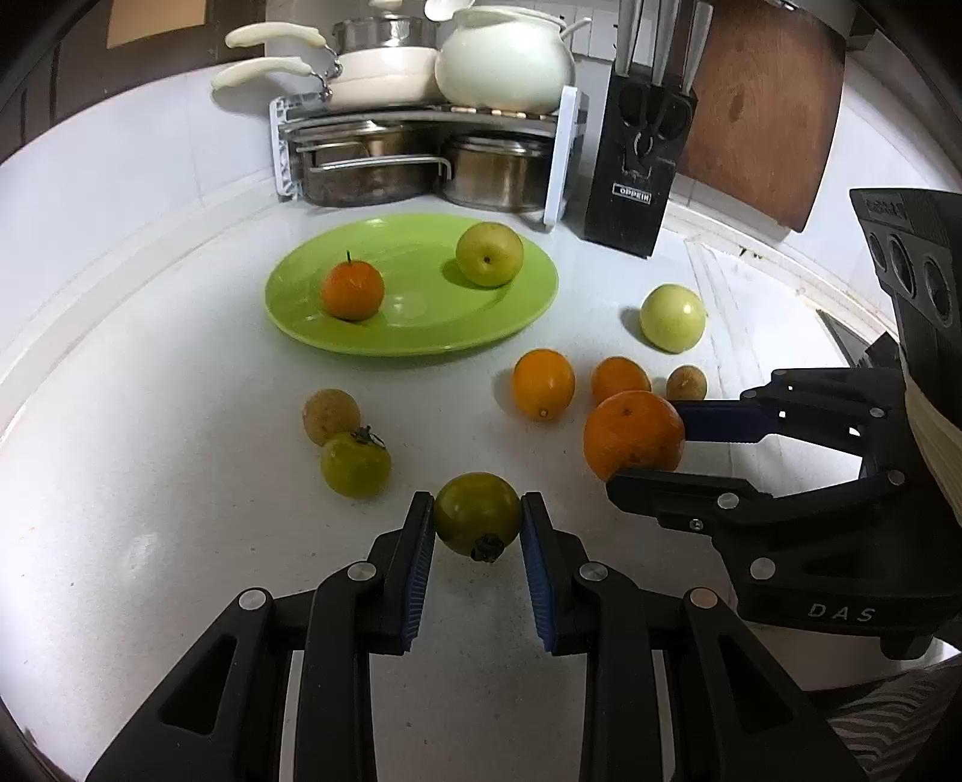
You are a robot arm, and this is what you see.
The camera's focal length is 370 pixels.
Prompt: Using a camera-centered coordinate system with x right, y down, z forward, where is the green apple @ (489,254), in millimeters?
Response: 8, -106, 238

